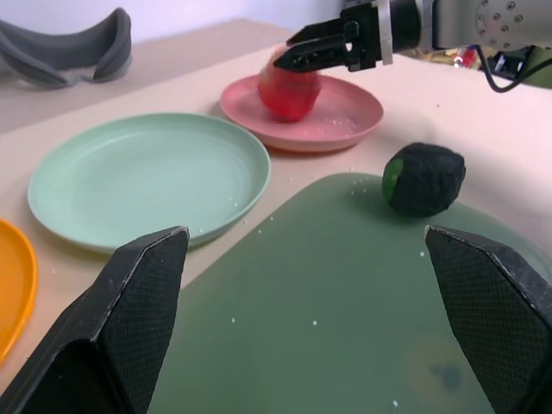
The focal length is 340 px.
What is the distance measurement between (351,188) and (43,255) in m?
0.244

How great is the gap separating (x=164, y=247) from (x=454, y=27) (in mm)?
325

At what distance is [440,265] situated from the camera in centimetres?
9.1

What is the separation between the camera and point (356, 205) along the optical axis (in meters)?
0.288

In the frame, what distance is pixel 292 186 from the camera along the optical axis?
0.310 m

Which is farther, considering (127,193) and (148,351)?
(127,193)

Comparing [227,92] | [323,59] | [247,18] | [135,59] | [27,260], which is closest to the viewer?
[27,260]

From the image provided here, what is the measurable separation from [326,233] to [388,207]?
65 millimetres

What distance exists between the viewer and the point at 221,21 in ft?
2.446

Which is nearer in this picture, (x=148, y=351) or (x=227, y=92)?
(x=148, y=351)

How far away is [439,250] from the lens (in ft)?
0.300

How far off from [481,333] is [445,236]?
24 mm

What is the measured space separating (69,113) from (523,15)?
0.459m

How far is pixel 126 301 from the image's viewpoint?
2.52 inches

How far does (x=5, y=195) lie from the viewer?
0.902 feet

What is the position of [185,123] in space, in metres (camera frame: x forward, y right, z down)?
(0.354, -0.095, -0.088)

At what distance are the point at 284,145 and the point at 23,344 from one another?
253mm

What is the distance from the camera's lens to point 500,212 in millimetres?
292

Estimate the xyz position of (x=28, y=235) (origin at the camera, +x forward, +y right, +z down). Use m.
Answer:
(0.241, -0.178, 0.020)

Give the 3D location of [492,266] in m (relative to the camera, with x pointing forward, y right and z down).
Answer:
(0.071, 0.045, 0.012)

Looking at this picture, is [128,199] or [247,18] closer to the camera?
[128,199]

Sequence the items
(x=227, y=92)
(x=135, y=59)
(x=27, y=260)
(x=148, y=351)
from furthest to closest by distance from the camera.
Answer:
(x=135, y=59)
(x=227, y=92)
(x=27, y=260)
(x=148, y=351)

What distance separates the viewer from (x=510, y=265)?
69 mm
